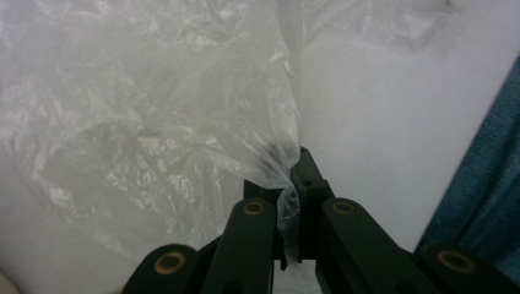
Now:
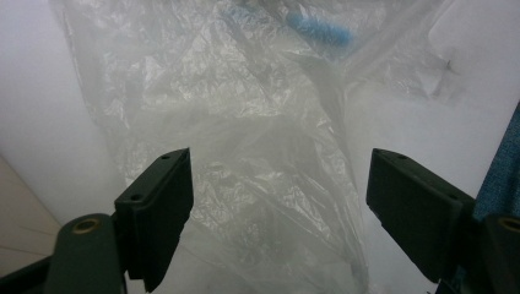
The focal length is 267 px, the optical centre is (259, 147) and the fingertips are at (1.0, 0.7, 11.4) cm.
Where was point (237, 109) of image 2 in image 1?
[172, 30]
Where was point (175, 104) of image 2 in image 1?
[85, 17]
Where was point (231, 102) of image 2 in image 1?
[164, 19]
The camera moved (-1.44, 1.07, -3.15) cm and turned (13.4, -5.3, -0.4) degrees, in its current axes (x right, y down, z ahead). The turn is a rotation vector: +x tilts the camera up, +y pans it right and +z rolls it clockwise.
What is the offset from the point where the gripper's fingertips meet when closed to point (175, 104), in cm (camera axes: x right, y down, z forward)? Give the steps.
In image 1: (85, 17)
Lens distortion: small
Corrected for the turn = (85, 17) rotated by (-13.4, 5.3, 0.4) degrees = (130, 91)
Shift in x = 130 - 175 = -45 px
Pixels from centre = 130 - 259 = -129 px
Depth = (focal length · move right - pixels from centre · move ahead) / shift = (267 · (-1.44) - (-129) · (-3.15)) / (-45) = (-384.48 - 406.35) / (-45) = -790.83 / (-45) = 17.6 cm
Right of the camera = (x - centre x) · depth / focal length = (175 - 259) · 17.6 / 267 = -5.5 cm
Down from the camera = (y - centre y) · depth / focal length = (104 - 147) · 17.6 / 267 = -2.8 cm
Offset = (right, down, depth) - fingertips = (-5.5, -2.8, 17.6) - (1.0, 0.7, 11.4) = (-6.5, -3.5, 6.2) cm
Between the fingers? no
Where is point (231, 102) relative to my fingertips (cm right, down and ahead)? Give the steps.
In image 1: (164, 19)
Lens distortion: small
Corrected for the turn = (164, 19) rotated by (-13.4, 5.3, 0.4) degrees = (198, 91)
Shift in x = 198 - 231 = -33 px
Pixels from centre = 198 - 259 = -61 px
Depth = (focal length · move right - pixels from centre · move ahead) / shift = (267 · (-1.44) - (-61) · (-3.15)) / (-33) = (-384.48 - 192.15) / (-33) = -576.63 / (-33) = 17.5 cm
Right of the camera = (x - centre x) · depth / focal length = (231 - 259) · 17.5 / 267 = -1.8 cm
Down from the camera = (y - centre y) · depth / focal length = (102 - 147) · 17.5 / 267 = -2.9 cm
Offset = (right, down, depth) - fingertips = (-1.8, -2.9, 17.5) - (1.0, 0.7, 11.4) = (-2.8, -3.6, 6.1) cm
Between the fingers? no
